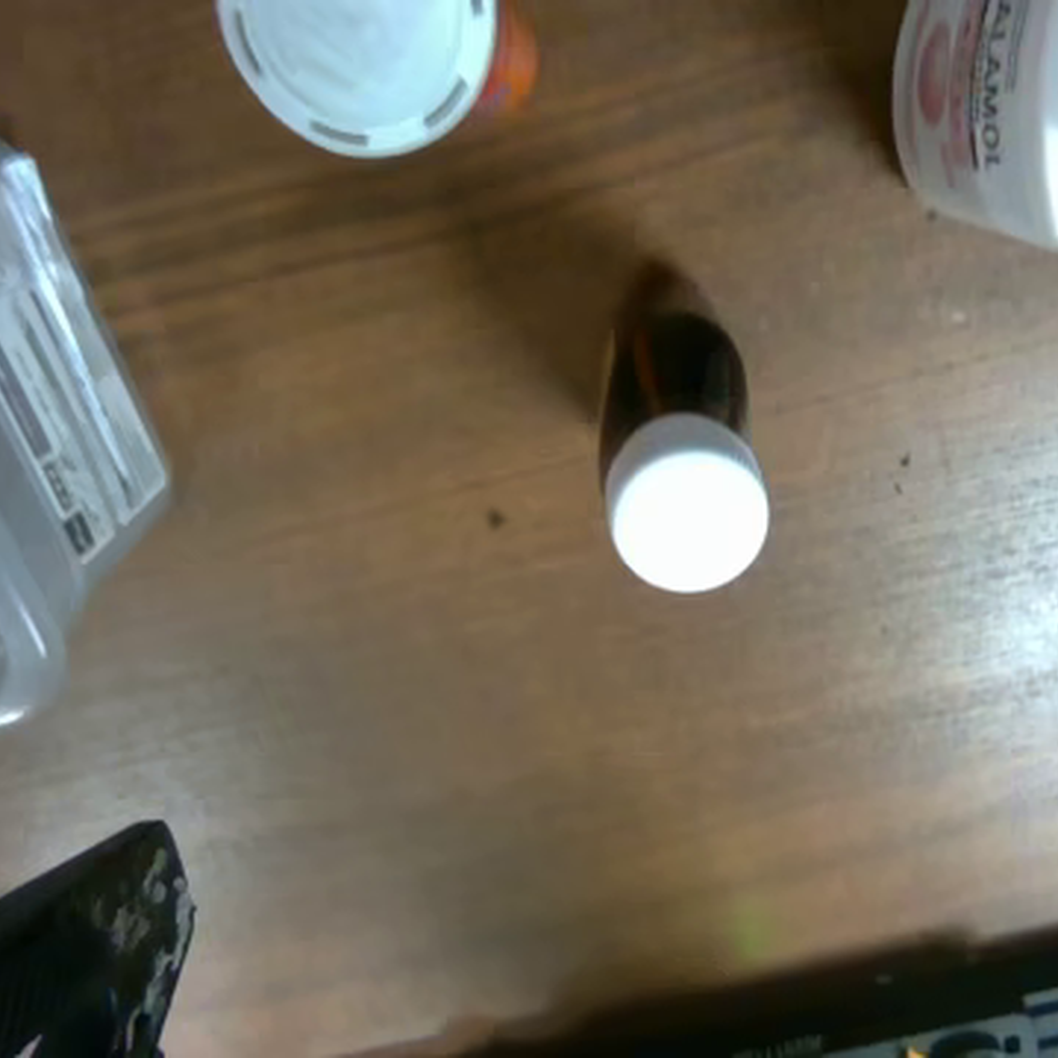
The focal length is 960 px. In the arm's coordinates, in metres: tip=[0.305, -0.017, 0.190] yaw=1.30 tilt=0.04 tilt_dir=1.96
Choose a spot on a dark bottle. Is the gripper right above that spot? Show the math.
Dark bottle: pixel (683, 483)
Where the gripper would land: (613, 534)
Gap right in the image ~ 0.012 m
Gap up in the image ~ 0.010 m
Image right, in the arm's axes = (cos(yaw), sin(yaw)) = (cos(1.30), sin(1.30)) = (0.267, 0.964)
Image up, in the arm's axes = (-sin(yaw), cos(yaw)) = (-0.964, 0.267)
Move = gap right * image right + gap up * image up = 0.012 * (0.267, 0.964) + 0.010 * (-0.964, 0.267) = (-0.006, 0.014) m
New position = tip + move = (0.305, -0.017) + (-0.006, 0.014) = (0.299, -0.003) m
Length of the move = sqrt((-0.006)**2 + 0.014**2) = 0.015 m
Lined up (within 0.02 m)? 0.015 < 0.02, so yes
